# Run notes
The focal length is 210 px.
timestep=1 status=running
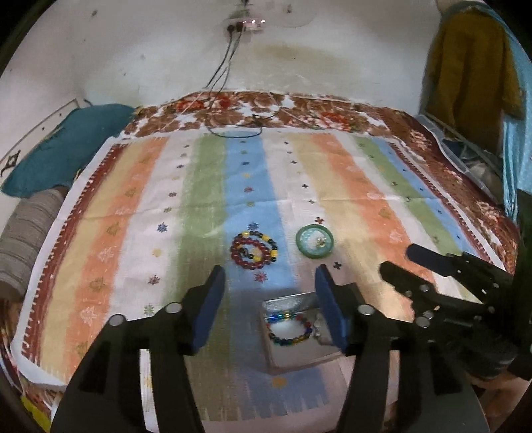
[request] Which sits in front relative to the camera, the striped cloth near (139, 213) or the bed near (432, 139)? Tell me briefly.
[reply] The striped cloth, I think.
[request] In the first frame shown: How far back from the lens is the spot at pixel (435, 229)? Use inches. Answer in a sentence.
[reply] It's roughly 17.3 in from the lens.
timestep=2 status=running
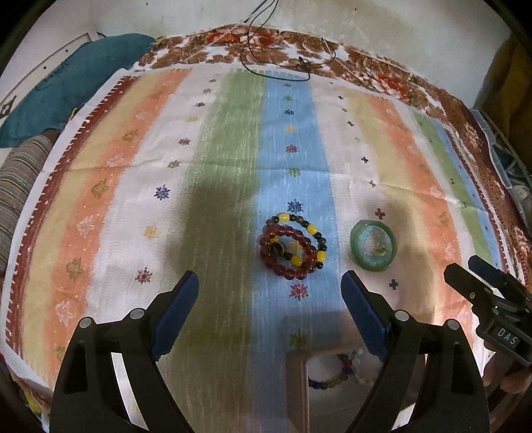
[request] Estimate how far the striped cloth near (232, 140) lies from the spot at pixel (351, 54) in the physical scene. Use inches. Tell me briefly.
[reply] Estimated: 26.8 in.
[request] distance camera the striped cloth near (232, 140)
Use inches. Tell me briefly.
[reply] Around 12.8 in.
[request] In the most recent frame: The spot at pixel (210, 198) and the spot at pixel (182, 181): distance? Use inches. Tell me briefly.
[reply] About 2.1 in apart.
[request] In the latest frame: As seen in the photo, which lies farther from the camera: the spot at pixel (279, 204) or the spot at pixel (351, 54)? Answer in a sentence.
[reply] The more distant is the spot at pixel (351, 54).
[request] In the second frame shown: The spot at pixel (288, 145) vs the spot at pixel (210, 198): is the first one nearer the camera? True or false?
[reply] False
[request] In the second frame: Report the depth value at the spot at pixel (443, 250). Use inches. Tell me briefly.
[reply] Approximately 11.0 in.
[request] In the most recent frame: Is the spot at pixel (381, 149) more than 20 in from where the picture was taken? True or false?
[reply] False
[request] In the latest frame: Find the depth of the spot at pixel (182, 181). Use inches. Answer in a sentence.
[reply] I'd say 10.7 in.
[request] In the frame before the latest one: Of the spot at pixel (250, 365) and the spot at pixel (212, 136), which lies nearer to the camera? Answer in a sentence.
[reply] The spot at pixel (250, 365) sits closer.
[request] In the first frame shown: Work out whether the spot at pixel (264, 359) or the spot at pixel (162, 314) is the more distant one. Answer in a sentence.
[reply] The spot at pixel (264, 359) is further.
